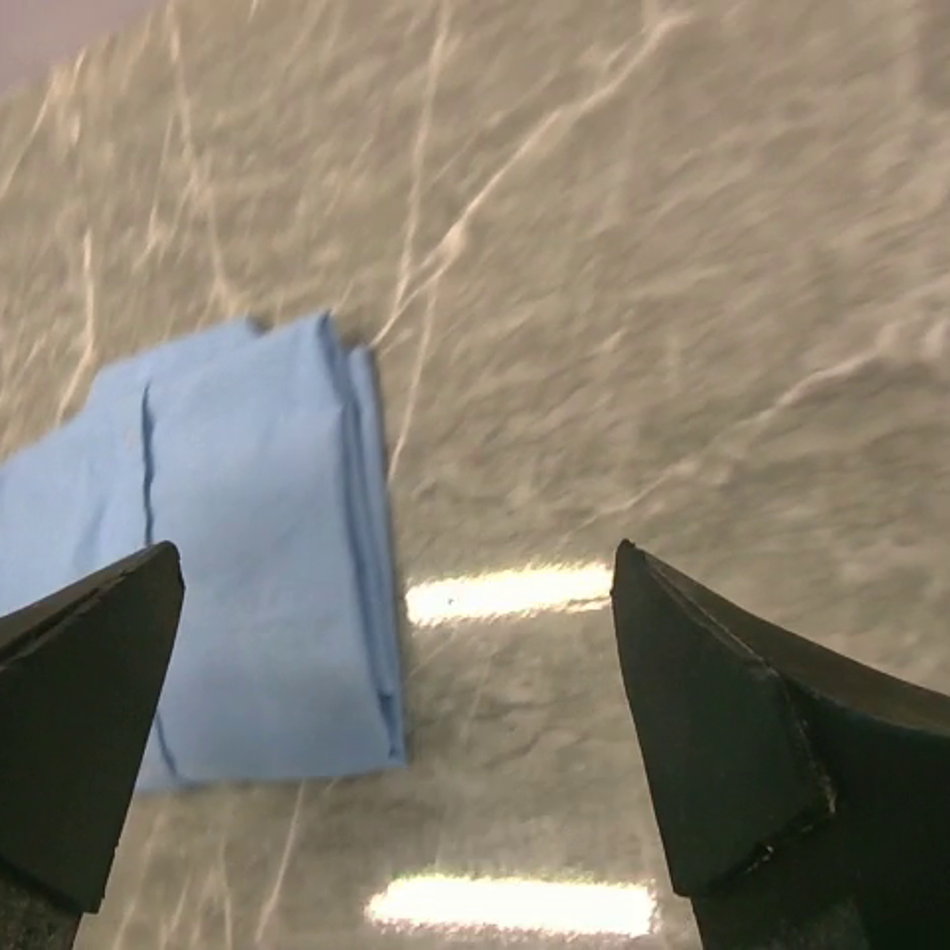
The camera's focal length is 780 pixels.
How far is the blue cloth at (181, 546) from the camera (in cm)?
42.0
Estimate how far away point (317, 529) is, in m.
0.364
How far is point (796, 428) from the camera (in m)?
0.304
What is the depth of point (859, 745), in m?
0.065
